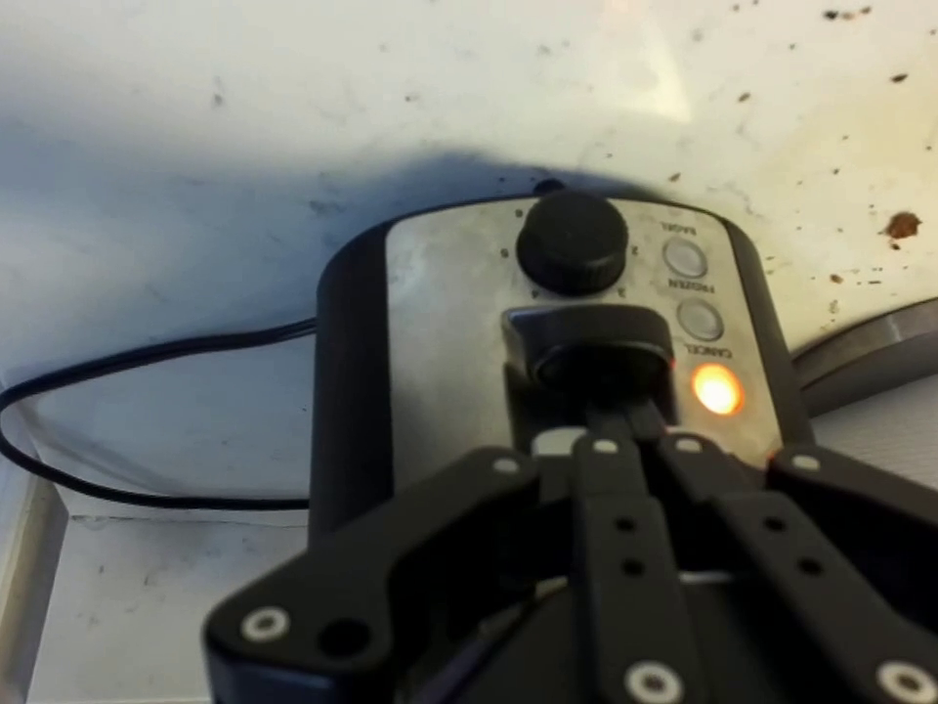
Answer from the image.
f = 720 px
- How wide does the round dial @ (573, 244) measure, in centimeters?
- 2.8cm.
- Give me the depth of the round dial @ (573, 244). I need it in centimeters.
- 18.1cm.
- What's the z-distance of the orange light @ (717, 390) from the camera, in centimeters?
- 18.1cm.
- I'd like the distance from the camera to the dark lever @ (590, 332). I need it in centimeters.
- 16.9cm.
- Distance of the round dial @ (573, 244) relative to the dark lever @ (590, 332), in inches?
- 1.0in.
